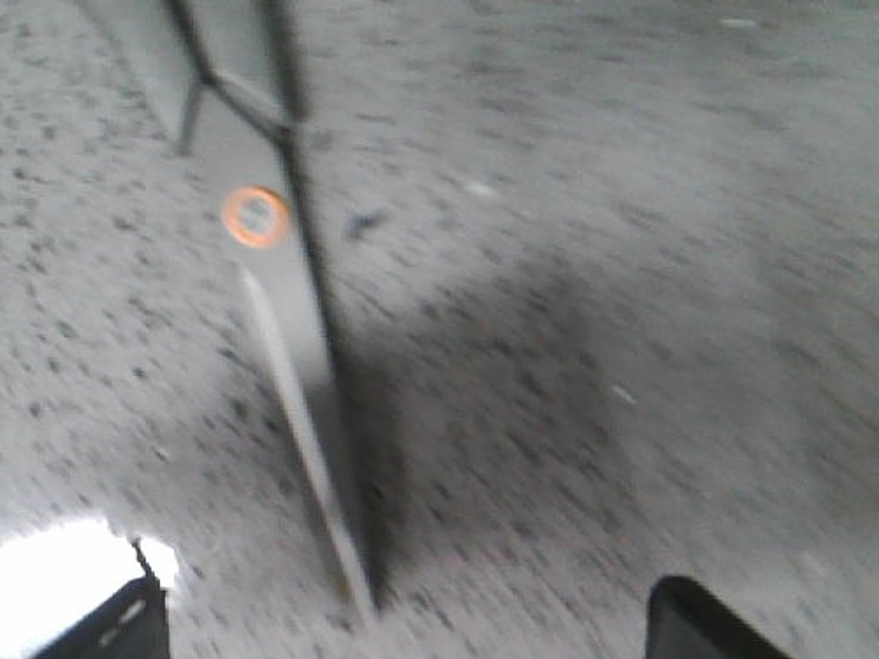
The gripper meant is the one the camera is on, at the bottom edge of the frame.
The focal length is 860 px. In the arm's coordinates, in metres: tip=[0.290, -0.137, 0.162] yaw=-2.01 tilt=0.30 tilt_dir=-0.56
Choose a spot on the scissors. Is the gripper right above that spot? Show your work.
Scissors: at (208, 65)
Where the gripper would land: (410, 543)
Error right in the image: about -0.034 m
Error up in the image: about 0.092 m
Image right, in the arm's axes = (cos(yaw), sin(yaw)) = (cos(-2.01), sin(-2.01)) = (-0.425, -0.905)
Image up, in the arm's axes = (-sin(yaw), cos(yaw)) = (0.905, -0.425)
Move = error right * image right + error up * image up = -0.034 * (-0.425, -0.905) + 0.092 * (0.905, -0.425) = (0.098, -0.008) m
Goal = tip + move = (0.290, -0.137) + (0.098, -0.008) = (0.388, -0.145) m
Length of the move = sqrt(0.098^2 + (-0.008)^2) = 0.098 m
Lined up (within 0.02 m)? 0.098 >= 0.02, so no
